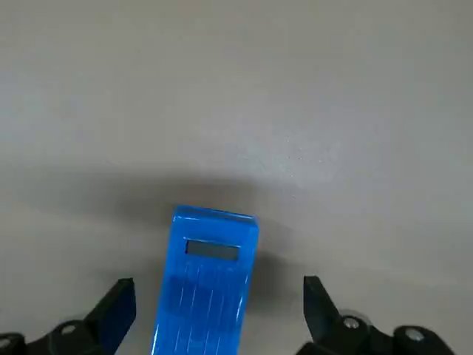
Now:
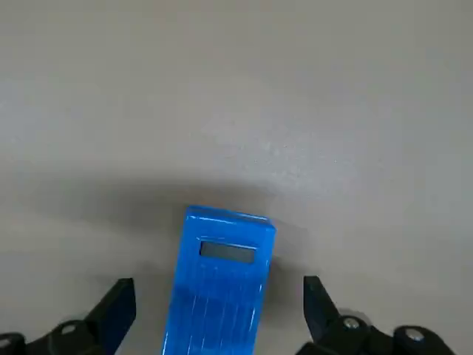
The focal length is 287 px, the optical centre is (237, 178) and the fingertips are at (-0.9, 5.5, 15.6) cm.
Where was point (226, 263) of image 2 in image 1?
[211, 260]
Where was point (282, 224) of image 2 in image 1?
[269, 221]
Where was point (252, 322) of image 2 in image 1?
[238, 315]
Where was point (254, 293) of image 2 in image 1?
[239, 288]
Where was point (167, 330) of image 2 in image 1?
[157, 324]
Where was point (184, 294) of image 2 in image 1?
[172, 290]
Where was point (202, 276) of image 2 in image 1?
[188, 272]
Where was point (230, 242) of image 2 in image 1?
[215, 241]
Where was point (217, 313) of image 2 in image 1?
[203, 308]
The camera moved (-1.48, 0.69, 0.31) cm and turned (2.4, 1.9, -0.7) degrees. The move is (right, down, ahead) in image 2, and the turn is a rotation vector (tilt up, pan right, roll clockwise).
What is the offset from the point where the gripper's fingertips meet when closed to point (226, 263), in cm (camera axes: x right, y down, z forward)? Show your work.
In image 1: (211, 260)
Lens distortion: small
Corrected for the turn = (211, 260) rotated by (-2.4, -1.9, 0.7) degrees = (200, 273)
Disparity in x = 200 - 226 = -26 px
Pixels from centre = 200 - 237 = -37 px
Depth = (focal length × move right - pixels from centre × move ahead) / disparity = (287 × (-1.48) - (-37) × 0.31) / (-26) = (-424.76 - (-11.47)) / (-26) = -413.29 / (-26) = 15.9 cm
Right of the camera = (x - centre x) × depth / focal length = (226 - 237) × 15.9 / 287 = -0.6 cm
Down from the camera = (y - centre y) × depth / focal length = (263 - 178) × 15.9 / 287 = 4.7 cm
Offset = (right, down, depth) - fingertips = (-0.6, 4.7, 15.9) - (-0.9, 5.5, 15.6) = (0.3, -0.8, 0.3) cm
Is that point where the fingertips would close? yes
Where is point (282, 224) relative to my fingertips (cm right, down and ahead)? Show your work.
In image 1: (269, 221)
Lens distortion: small
Corrected for the turn = (269, 221) rotated by (-2.4, -1.9, 0.7) degrees = (259, 234)
Disparity in x = 259 - 282 = -23 px
Pixels from centre = 259 - 237 = 22 px
Depth = (focal length × move right - pixels from centre × move ahead) / disparity = (287 × (-1.48) - 22 × 0.31) / (-23) = (-424.76 - 6.82) / (-23) = -431.58 / (-23) = 18.8 cm
Right of the camera = (x - centre x) × depth / focal length = (282 - 237) × 18.8 / 287 = 2.9 cm
Down from the camera = (y - centre y) × depth / focal length = (224 - 178) × 18.8 / 287 = 3.0 cm
Offset = (right, down, depth) - fingertips = (2.9, 3.0, 18.8) - (-0.9, 5.5, 15.6) = (3.8, -2.5, 3.2) cm
Is that point where the fingertips would close? no
